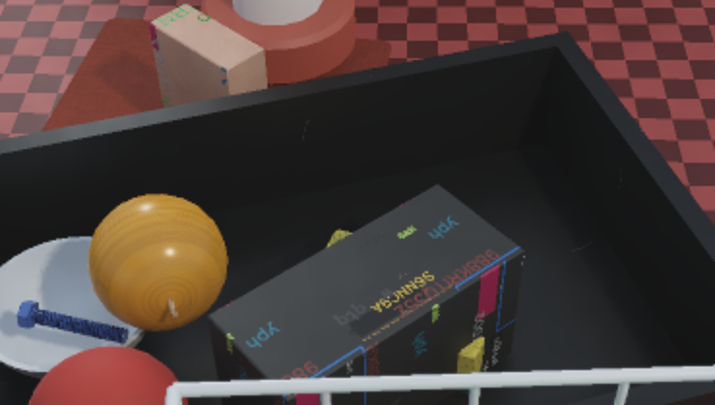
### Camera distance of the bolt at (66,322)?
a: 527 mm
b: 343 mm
a

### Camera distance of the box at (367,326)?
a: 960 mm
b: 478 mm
b

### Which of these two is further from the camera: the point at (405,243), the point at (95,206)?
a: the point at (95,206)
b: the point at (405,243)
a

